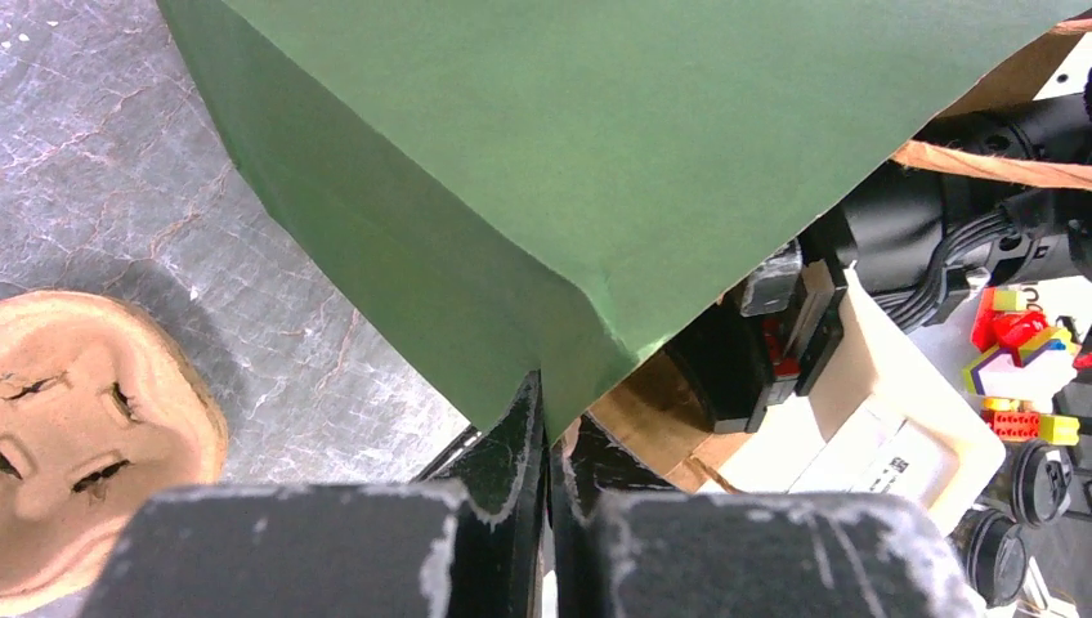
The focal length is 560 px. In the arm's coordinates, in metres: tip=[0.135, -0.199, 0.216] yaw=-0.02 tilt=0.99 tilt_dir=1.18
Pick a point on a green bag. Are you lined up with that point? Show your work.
Green bag: at (536, 164)
Going straight down, the gripper lands at: (381, 345)
Gap right in the image ≈ -0.016 m (as if seen from straight overhead; perspective puts the point's pixel right of the landing spot)
Gap up in the image ≈ 0.050 m
Image right, in the arm's axes = (cos(yaw), sin(yaw)) = (cos(-0.02), sin(-0.02)) = (1.000, -0.020)
Image up, in the arm's axes = (-sin(yaw), cos(yaw)) = (0.020, 1.000)
Move = gap right × image right + gap up × image up = -0.016 × (1.000, -0.020) + 0.050 × (0.020, 1.000) = (-0.015, 0.050) m
Goal = tip + move = (0.135, -0.199) + (-0.015, 0.050) = (0.120, -0.149) m
Length of the move = √((-0.015)² + 0.050²) = 0.052 m
Lined up (within 0.02 m)? 0.052 ≥ 0.02, so no
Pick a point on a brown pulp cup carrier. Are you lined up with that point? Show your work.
Brown pulp cup carrier: at (111, 419)
Going straight down, the gripper lands at: (381, 345)
Gap right in the image ≈ -0.123 m
Gap up in the image ≈ -0.026 m
Image right, in the arm's axes = (cos(yaw), sin(yaw)) = (cos(-0.02), sin(-0.02)) = (1.000, -0.020)
Image up, in the arm's axes = (-sin(yaw), cos(yaw)) = (0.020, 1.000)
Move = gap right × image right + gap up × image up = -0.123 × (1.000, -0.020) + (-0.026) × (0.020, 1.000) = (-0.124, -0.024) m
Goal = tip + move = (0.135, -0.199) + (-0.124, -0.024) = (0.011, -0.223) m
Length of the move = √((-0.124)² + (-0.024)²) = 0.126 m
Lined up (within 0.02 m)? 0.126 ≥ 0.02, so no
